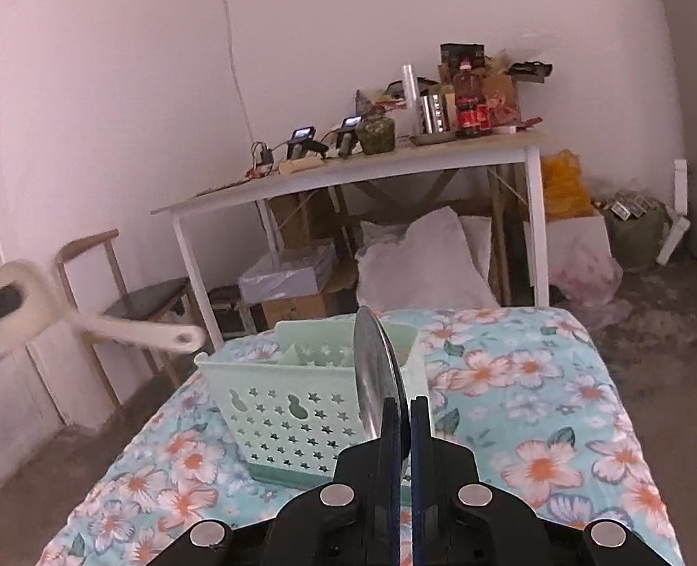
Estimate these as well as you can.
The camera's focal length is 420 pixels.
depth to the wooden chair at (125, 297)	1.60m.
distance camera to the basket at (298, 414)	0.31m.
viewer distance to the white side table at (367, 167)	1.00m.
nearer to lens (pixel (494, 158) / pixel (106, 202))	Pixel (494, 158).
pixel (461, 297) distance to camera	1.54m.
